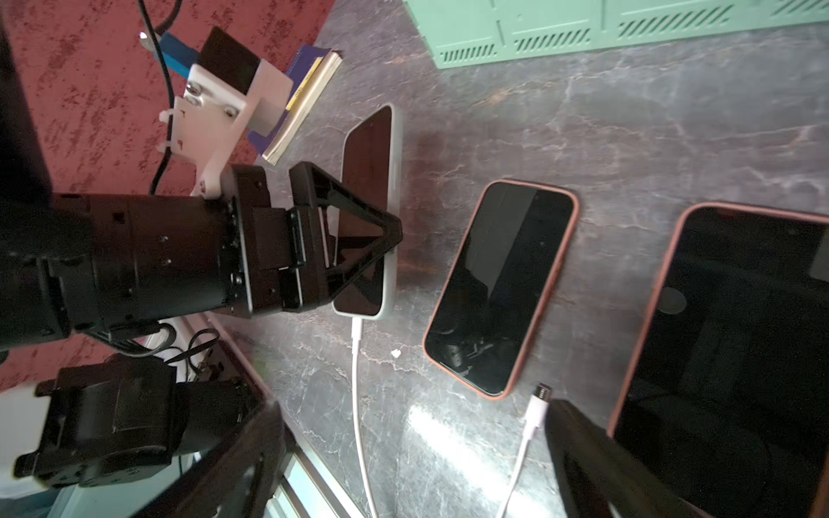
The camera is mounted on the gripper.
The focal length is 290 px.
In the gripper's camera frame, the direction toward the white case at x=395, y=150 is up.
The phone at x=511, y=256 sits 15.8 cm from the gripper's fingertips.
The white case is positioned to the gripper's left.
